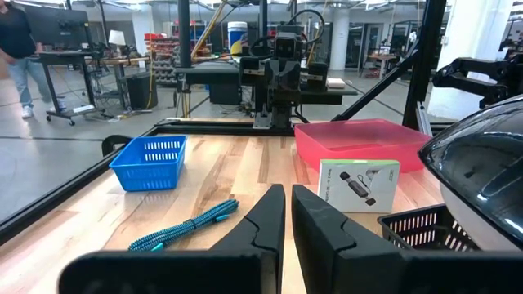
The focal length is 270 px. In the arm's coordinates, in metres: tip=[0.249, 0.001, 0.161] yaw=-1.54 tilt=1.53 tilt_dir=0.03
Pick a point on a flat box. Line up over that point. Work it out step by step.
Flat box: pixel (358, 184)
Going straight down, the gripper lands: below the image
Offset right in the image: about 0.149 m
Offset up in the image: about 0.294 m
Image right, in the arm's axes = (cos(yaw), sin(yaw)) = (cos(-1.54), sin(-1.54)) = (0.031, -1.000)
Image up, in the arm's axes = (-sin(yaw), cos(yaw)) = (1.000, 0.031)
Move = offset right * image right + offset up * image up = 0.149 * (0.031, -1.000) + 0.294 * (1.000, 0.031) = (0.299, -0.140) m
Goal = tip + move = (0.249, 0.001) + (0.299, -0.140) = (0.548, -0.139) m
Distance to move = sqrt(0.299^2 + (-0.140)^2) = 0.330 m
Lined up already (within 0.02 m)? 0.330 >= 0.02, so no
